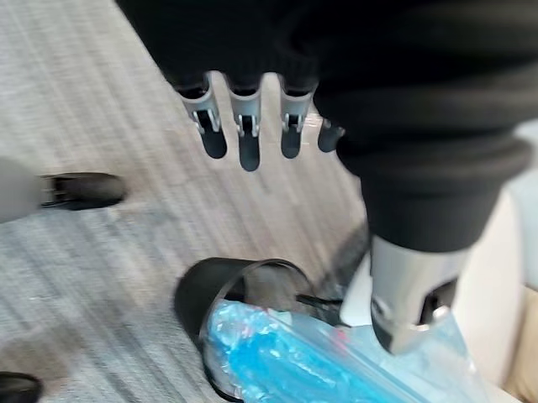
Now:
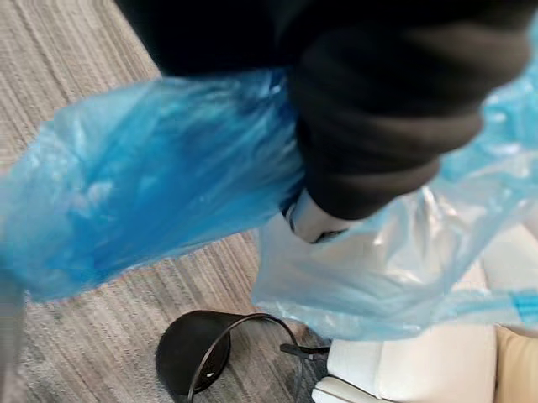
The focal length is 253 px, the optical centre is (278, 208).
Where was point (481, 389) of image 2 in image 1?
[501, 348]
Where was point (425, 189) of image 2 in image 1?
out of view
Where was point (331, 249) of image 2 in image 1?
hidden
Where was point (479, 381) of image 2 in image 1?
[500, 340]
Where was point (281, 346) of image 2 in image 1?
[296, 296]
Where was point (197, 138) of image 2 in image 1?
out of view
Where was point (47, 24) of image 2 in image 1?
out of view
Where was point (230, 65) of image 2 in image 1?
moved
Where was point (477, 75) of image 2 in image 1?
on the gripper
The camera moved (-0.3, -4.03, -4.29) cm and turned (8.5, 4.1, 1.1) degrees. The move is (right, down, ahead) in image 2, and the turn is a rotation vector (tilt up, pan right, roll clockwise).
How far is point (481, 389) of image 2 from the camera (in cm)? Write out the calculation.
Same point in image 1: (501, 348)
Lens distortion: small
Corrected for the turn = (501, 348) rotated by (-8.5, -4.1, -1.1) degrees = (493, 386)
Disparity in x = 493 - 481 = 12 px
Pixels from centre = 493 - 278 = 215 px
Depth = (focal length × move right - pixels from centre × move ahead) / disparity = (253 × (-0.3) - 215 × (-4.29)) / 12 = (-75.9 - (-922.35)) / 12 = 846.45 / 12 = 70.5 cm
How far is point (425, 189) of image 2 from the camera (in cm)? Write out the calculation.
Same point in image 1: out of view, so can't triangulate
Depth by eye ≈ 13.6 cm
